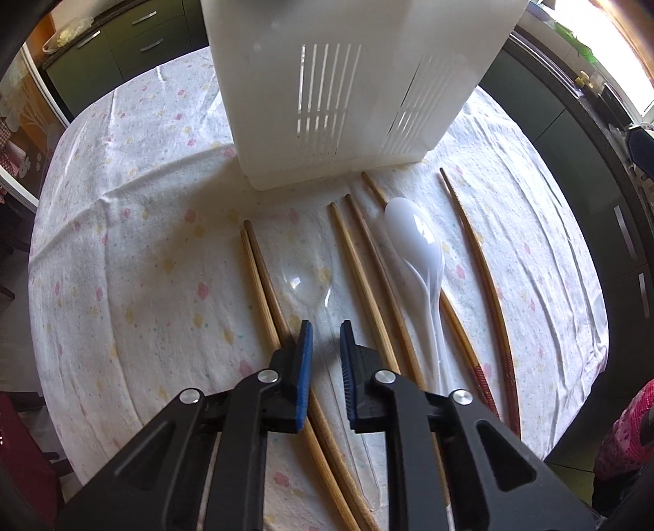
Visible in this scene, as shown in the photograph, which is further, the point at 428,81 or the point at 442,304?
the point at 442,304

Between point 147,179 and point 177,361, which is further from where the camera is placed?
point 147,179

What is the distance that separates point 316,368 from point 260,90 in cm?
13.1

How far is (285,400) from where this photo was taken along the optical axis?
73mm

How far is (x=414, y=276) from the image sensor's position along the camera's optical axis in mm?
134

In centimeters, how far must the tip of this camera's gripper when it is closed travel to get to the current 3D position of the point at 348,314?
1.6

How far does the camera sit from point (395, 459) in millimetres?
47

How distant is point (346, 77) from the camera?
8.2 cm

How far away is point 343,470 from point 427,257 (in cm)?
13.0

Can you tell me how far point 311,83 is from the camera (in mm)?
82

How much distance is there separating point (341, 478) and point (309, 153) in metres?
0.184

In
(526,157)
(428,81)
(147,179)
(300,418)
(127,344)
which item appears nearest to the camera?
(300,418)

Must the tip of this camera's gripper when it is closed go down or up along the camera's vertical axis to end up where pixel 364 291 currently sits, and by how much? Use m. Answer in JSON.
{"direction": "up", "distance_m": 0.022}

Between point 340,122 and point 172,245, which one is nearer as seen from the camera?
point 340,122

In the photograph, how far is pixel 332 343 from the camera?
0.129m

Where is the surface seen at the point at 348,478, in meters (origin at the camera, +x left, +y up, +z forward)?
(-0.013, -0.119, 0.105)

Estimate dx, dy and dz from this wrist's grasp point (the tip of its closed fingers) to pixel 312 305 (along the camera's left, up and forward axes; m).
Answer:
(0.006, 0.015, 0.003)

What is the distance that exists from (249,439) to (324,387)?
0.242 feet

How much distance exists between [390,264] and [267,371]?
9.3 cm

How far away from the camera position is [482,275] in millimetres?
150

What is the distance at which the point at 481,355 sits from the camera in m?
0.134

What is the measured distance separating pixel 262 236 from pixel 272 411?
98mm

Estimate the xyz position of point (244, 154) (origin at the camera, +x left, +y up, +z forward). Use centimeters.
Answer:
(4.0, 5.7, 11.3)

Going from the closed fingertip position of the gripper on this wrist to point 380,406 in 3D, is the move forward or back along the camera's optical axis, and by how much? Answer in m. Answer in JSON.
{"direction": "back", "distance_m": 0.062}

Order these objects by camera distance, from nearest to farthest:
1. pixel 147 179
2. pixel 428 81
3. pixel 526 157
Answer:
pixel 428 81, pixel 147 179, pixel 526 157

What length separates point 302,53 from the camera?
0.065 meters

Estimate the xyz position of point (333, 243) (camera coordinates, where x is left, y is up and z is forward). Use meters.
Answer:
(-0.005, 0.014, 0.144)
